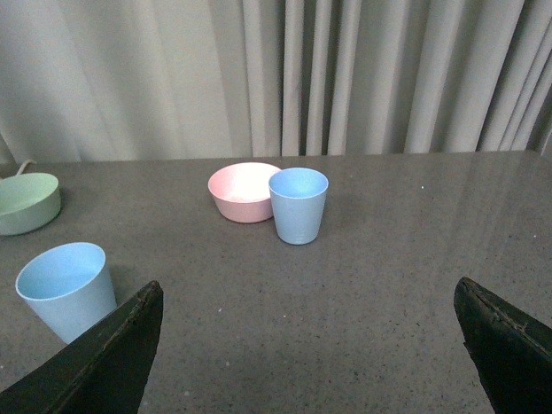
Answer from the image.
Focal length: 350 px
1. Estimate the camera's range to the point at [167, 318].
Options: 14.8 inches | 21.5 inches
14.8 inches
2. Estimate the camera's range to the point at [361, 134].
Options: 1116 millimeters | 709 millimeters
709 millimeters
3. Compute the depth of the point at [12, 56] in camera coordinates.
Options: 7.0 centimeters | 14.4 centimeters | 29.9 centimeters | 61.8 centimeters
61.8 centimeters
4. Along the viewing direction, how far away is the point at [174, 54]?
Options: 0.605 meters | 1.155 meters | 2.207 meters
0.605 meters
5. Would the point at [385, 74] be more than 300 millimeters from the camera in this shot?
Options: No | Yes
Yes
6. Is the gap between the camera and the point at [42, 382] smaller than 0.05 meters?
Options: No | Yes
No
